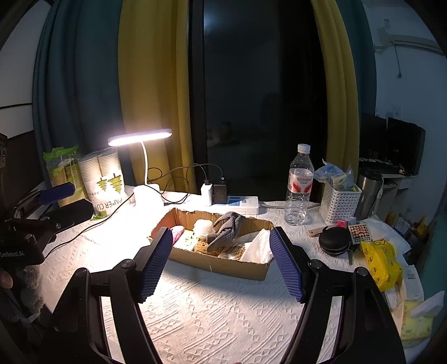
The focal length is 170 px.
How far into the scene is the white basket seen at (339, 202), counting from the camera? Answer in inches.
15.7
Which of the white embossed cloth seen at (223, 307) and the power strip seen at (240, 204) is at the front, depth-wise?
white embossed cloth
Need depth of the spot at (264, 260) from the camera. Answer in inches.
11.5
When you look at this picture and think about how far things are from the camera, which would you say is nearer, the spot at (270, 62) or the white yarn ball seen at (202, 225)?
white yarn ball seen at (202, 225)
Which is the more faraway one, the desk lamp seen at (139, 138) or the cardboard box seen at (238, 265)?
desk lamp
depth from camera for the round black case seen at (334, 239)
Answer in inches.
12.9
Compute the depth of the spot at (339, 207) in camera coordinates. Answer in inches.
15.8
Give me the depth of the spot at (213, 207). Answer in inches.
20.9
